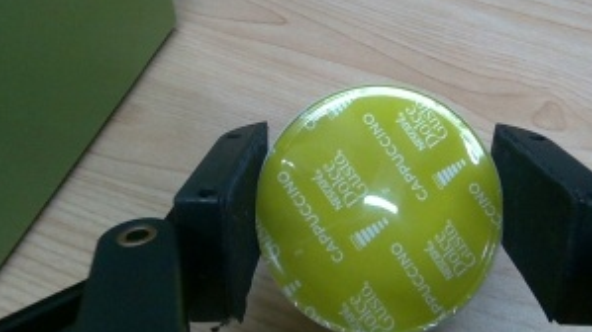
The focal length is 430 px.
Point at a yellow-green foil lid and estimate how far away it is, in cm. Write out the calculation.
Pixel: (381, 198)
Endpoints: (258, 213), (499, 213)
Span in pixels = 499 − 258 = 241 px
True span ≈ 4.4 cm
Depth = focal length × true span ÷ span in pixels = 430 × 4.4 ÷ 241 = 7.9 cm
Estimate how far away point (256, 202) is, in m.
0.081
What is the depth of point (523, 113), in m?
0.155
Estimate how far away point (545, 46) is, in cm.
17.8
